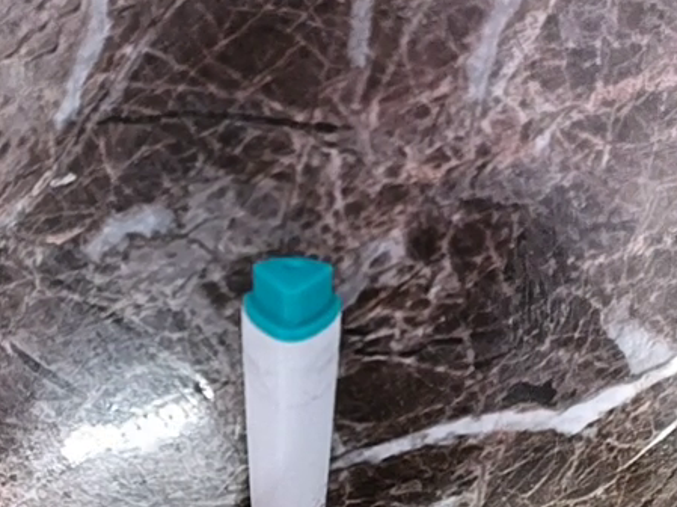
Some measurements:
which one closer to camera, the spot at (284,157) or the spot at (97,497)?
The spot at (284,157)

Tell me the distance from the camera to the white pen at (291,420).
2.5 inches

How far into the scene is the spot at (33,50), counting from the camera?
2.3 inches

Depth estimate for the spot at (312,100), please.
2.5 inches

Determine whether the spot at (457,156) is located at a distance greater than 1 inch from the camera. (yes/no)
Yes

